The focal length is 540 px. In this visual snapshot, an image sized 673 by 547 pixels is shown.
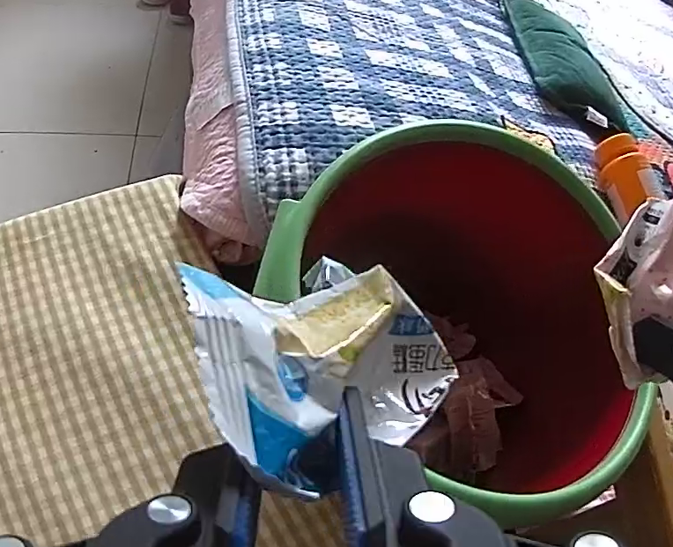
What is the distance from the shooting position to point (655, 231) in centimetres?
18.8

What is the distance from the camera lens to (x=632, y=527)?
11.81 inches

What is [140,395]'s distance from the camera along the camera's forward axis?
312 millimetres

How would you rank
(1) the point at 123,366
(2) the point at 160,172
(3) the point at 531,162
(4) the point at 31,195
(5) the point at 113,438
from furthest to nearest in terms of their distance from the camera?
(2) the point at 160,172 > (4) the point at 31,195 > (3) the point at 531,162 > (1) the point at 123,366 > (5) the point at 113,438

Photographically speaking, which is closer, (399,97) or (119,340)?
(119,340)

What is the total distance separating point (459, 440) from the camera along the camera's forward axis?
399 millimetres

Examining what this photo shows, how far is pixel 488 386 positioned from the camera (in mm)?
464

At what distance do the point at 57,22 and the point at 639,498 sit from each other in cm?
158.8

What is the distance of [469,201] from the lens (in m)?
0.39

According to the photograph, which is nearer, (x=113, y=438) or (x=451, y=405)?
(x=113, y=438)

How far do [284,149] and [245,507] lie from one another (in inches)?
13.61

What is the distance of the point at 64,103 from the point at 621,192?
1100 millimetres

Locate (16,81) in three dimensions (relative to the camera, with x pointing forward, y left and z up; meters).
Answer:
(1.065, 0.753, 0.458)

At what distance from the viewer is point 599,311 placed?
0.35 m

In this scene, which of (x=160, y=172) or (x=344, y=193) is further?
(x=160, y=172)

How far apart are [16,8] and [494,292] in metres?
1.54

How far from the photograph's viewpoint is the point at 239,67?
467 mm

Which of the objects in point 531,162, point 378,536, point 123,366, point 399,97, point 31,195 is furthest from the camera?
point 31,195

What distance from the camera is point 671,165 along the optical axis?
0.64 metres

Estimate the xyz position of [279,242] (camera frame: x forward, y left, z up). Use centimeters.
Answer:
(28.5, 3.0, 1.6)

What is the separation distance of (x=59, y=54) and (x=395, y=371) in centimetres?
137.0

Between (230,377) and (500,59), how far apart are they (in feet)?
2.18

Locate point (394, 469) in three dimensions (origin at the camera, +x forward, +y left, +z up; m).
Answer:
(0.088, -0.010, -0.033)
